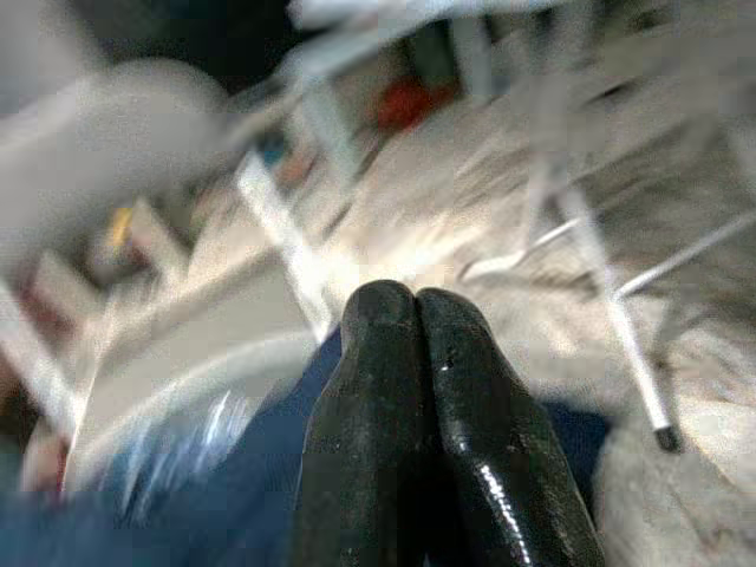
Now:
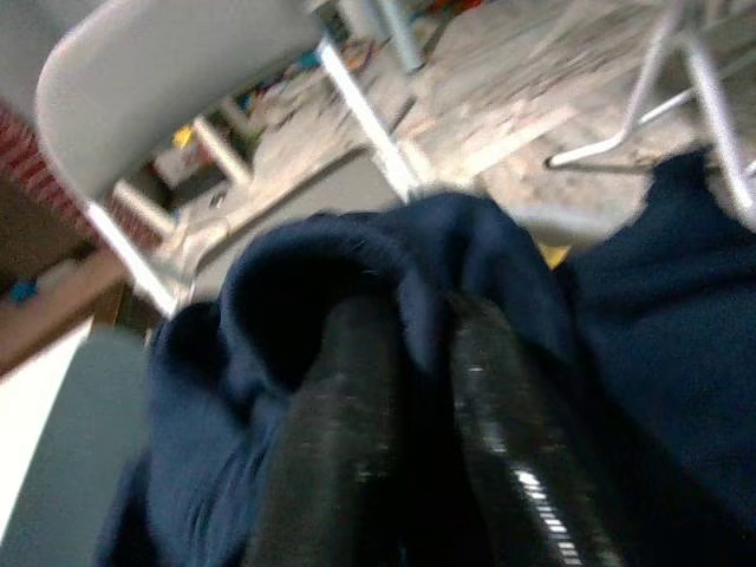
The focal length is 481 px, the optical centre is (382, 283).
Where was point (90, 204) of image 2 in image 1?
out of view
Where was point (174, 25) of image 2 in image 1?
[106, 133]
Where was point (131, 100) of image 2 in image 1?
[54, 196]
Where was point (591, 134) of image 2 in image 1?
[503, 248]
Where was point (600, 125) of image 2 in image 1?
[512, 241]
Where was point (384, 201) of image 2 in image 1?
[292, 306]
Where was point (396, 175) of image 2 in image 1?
[307, 281]
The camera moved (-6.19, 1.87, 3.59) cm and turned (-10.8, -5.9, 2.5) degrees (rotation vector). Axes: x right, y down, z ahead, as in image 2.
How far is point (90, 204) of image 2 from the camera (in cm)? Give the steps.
Same point in image 1: out of view, so can't triangulate
Depth ~ 72.0 cm
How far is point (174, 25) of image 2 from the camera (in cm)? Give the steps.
Same point in image 1: (106, 133)
Lens distortion: small
With the camera's turn undone = (106, 133) rotated by (10.8, 5.9, -2.5) degrees = (142, 49)
Parallax in x = 142 - 174 = -32 px
Pixels from centre = 142 - 382 = -240 px
Depth = (focal length * move right - pixels from centre * move ahead) / parallax = (481 * (-6.19) - (-240) * 3.59) / (-32) = (-2977.39 - (-861.6)) / (-32) = -2115.79 / (-32) = 66.1 cm
